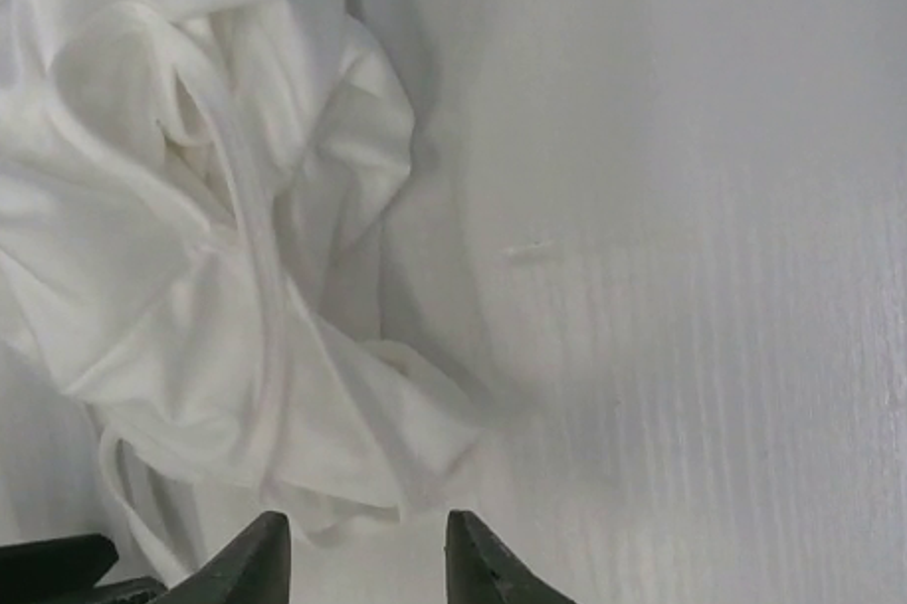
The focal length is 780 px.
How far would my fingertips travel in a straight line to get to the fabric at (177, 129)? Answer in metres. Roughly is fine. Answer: 0.11m
